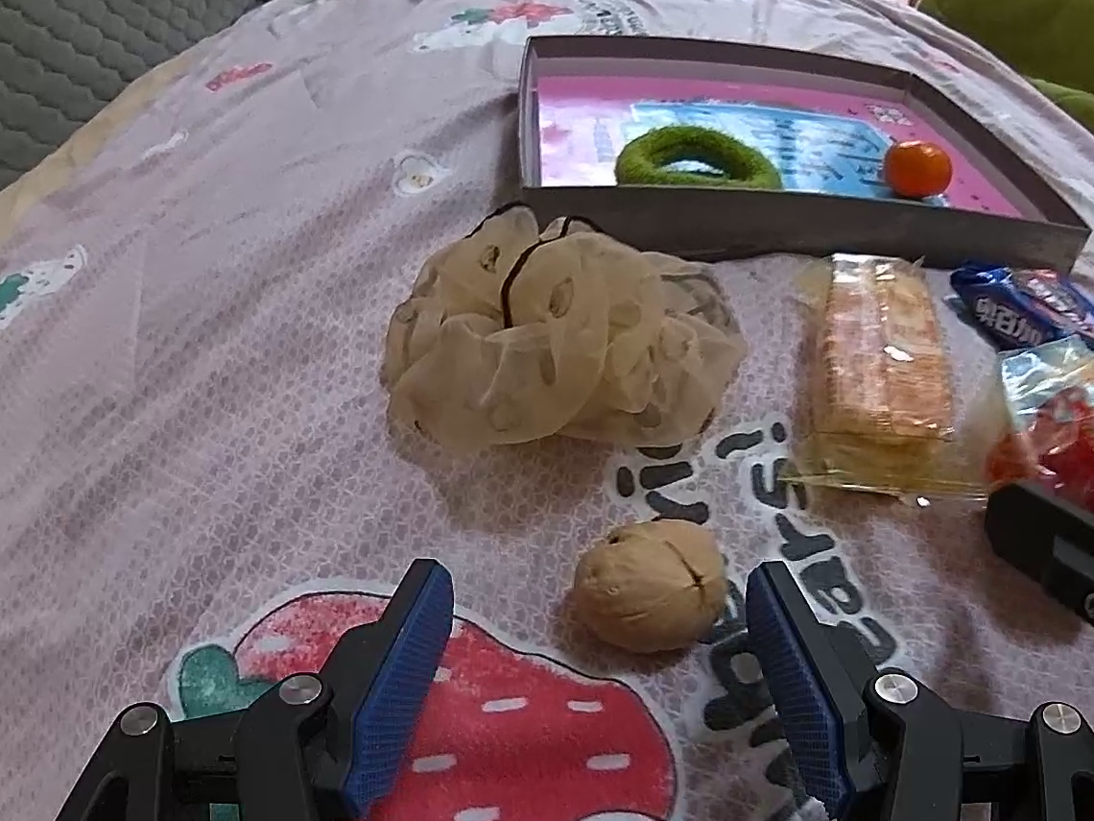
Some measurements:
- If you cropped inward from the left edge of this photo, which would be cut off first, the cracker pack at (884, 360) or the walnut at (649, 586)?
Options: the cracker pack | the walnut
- the walnut
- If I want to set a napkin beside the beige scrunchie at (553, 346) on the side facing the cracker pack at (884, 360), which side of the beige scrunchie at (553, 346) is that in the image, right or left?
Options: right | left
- right
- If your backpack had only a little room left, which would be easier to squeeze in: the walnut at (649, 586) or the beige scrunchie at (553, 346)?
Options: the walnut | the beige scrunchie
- the walnut
